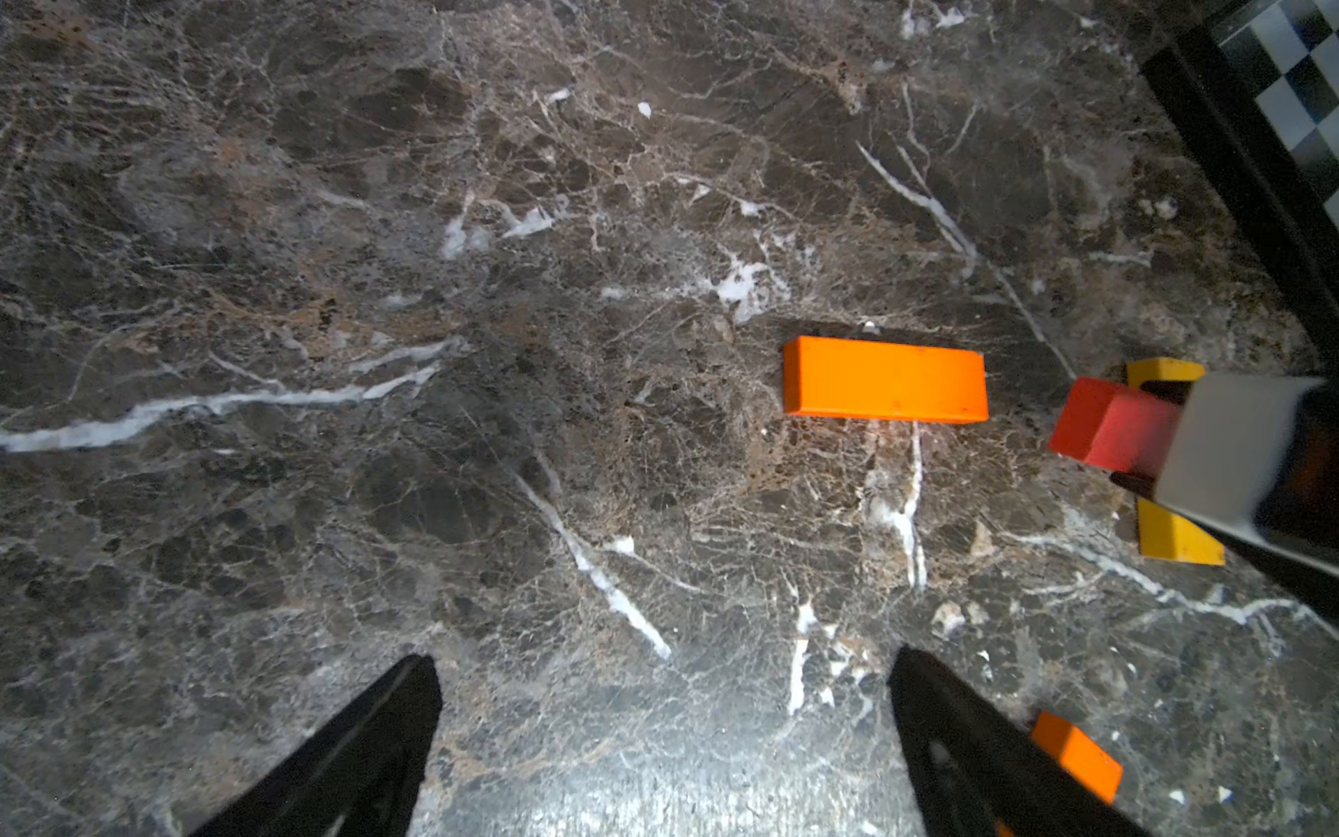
object width the orange block at 848,379 (millimeters): 30
camera depth of the orange block at 848,379 (millimeters): 191
